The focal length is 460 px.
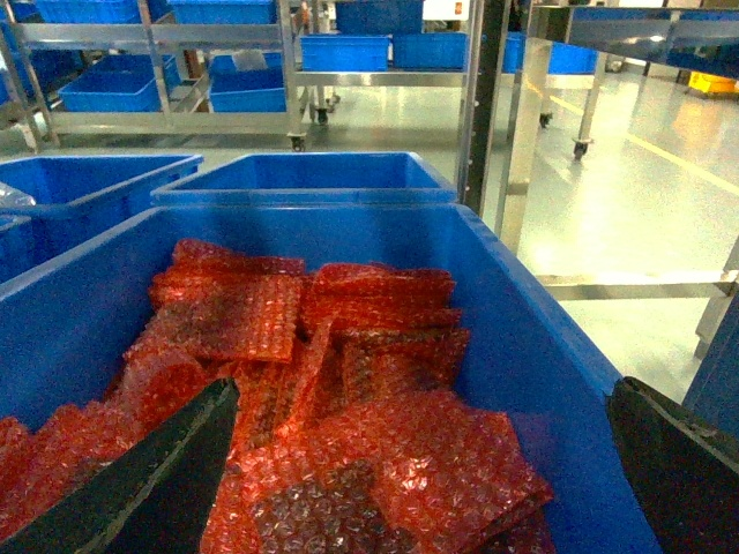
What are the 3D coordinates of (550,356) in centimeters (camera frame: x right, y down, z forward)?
(9.1, 3.7, 24.5)

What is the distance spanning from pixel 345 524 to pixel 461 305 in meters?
0.26

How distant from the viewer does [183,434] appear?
0.08m

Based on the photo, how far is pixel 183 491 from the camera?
0.252ft

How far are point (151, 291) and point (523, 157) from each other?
59.2cm

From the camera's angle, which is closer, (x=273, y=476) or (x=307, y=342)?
(x=273, y=476)

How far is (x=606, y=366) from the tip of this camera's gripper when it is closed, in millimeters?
147

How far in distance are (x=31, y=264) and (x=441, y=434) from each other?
483mm

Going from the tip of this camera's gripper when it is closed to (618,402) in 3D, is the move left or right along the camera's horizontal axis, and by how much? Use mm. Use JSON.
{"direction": "right", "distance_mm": 42}

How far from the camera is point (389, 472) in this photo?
24.0 cm

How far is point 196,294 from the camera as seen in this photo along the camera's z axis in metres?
0.44

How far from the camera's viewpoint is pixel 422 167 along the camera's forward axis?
2.413 feet

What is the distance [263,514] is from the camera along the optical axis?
231mm

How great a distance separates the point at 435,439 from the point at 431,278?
211 mm

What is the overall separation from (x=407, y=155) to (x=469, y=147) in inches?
8.16

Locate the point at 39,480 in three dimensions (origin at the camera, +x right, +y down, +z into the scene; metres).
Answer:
(-0.161, 0.093, 0.221)

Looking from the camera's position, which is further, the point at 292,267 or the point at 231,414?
the point at 292,267

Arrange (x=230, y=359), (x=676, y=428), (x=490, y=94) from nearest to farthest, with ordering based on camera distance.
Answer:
(x=676, y=428) → (x=230, y=359) → (x=490, y=94)

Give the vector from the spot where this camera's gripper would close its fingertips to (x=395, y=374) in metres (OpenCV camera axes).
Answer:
(0.006, 0.050, 0.282)

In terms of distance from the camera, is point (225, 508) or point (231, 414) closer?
point (231, 414)

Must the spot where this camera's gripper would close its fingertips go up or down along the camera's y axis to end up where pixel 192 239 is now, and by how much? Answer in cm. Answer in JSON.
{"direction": "up", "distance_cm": 7.2}

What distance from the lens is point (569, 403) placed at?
0.22 metres

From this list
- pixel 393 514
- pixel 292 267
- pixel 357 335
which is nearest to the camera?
pixel 393 514

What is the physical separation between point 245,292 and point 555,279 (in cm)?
66.9

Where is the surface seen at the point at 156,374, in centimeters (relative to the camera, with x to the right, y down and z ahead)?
(-15.1, 6.0, 31.6)

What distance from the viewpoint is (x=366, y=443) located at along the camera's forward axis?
259 millimetres

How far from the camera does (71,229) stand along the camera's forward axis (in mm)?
527
